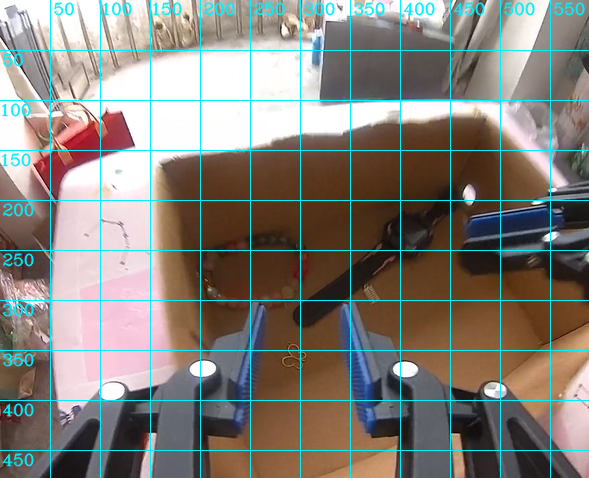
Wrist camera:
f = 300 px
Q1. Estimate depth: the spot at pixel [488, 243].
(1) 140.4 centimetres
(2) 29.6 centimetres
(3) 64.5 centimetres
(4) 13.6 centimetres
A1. (4) 13.6 centimetres

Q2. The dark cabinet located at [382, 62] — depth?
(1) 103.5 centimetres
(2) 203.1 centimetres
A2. (1) 103.5 centimetres

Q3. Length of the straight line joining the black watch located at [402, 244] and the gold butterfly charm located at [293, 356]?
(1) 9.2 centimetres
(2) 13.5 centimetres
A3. (2) 13.5 centimetres

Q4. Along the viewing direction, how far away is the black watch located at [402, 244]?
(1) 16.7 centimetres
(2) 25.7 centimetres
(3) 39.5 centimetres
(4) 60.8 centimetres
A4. (2) 25.7 centimetres

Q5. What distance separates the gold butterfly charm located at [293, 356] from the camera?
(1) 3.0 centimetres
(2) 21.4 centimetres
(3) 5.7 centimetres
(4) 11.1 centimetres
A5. (2) 21.4 centimetres

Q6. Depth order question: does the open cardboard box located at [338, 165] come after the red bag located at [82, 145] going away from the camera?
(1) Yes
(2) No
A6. (2) No

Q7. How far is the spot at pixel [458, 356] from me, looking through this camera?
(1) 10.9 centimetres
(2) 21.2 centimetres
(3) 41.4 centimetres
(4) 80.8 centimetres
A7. (2) 21.2 centimetres

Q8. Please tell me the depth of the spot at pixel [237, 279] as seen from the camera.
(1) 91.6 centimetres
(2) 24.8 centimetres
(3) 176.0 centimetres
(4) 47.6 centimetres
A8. (2) 24.8 centimetres

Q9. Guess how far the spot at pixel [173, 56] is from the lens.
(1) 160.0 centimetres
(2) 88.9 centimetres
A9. (1) 160.0 centimetres

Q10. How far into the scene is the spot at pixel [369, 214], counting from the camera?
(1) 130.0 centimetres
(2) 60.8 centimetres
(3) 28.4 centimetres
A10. (3) 28.4 centimetres

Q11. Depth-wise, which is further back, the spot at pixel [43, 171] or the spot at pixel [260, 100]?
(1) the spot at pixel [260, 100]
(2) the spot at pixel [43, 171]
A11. (1) the spot at pixel [260, 100]

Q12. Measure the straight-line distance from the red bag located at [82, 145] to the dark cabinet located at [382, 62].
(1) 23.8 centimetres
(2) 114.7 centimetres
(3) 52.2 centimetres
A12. (2) 114.7 centimetres

